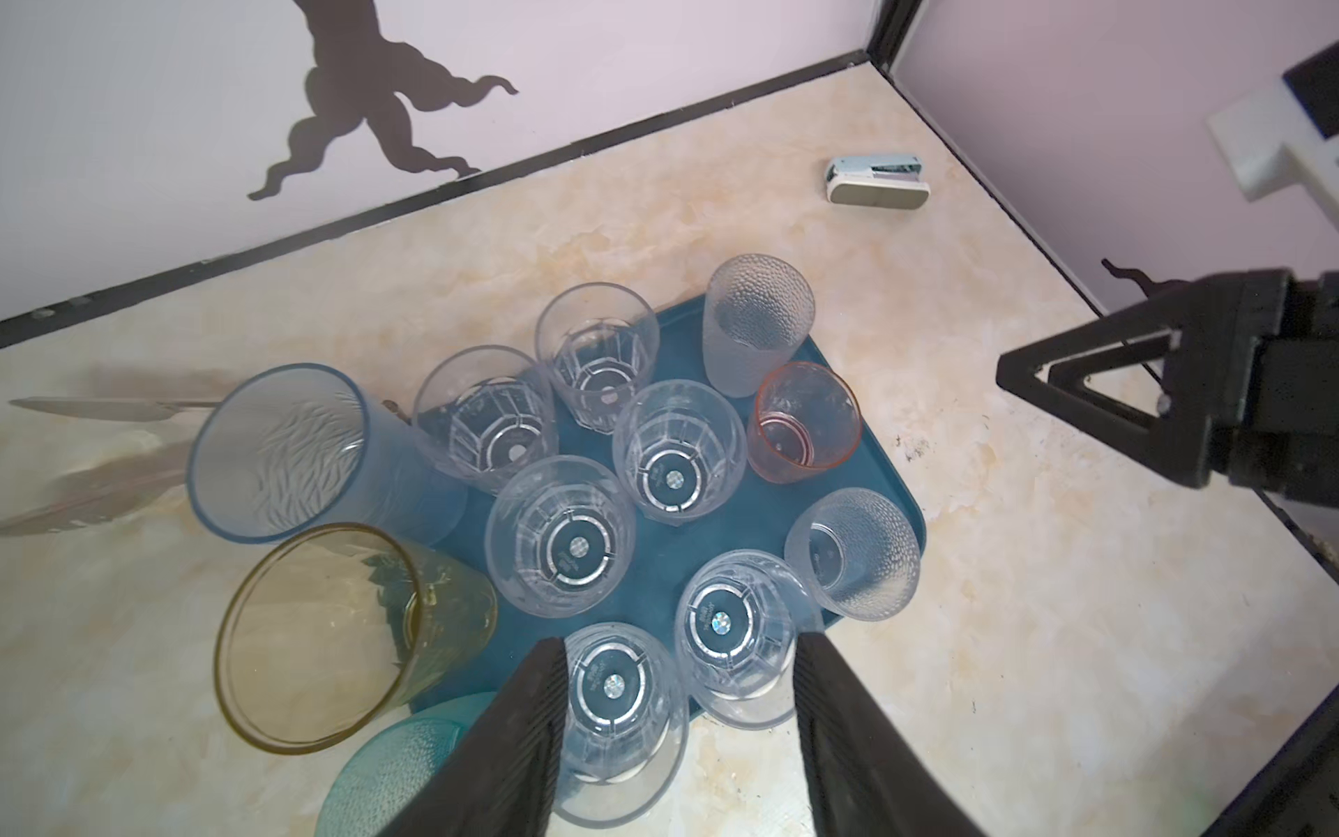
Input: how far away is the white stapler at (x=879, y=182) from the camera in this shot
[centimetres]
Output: 48.0 cm
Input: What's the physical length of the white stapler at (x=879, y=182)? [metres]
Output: 0.105 m
